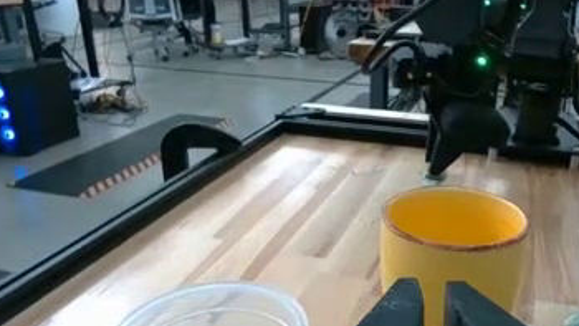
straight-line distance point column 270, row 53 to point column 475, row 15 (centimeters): 470.4
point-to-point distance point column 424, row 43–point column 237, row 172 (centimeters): 28.1
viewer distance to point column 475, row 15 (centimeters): 43.7
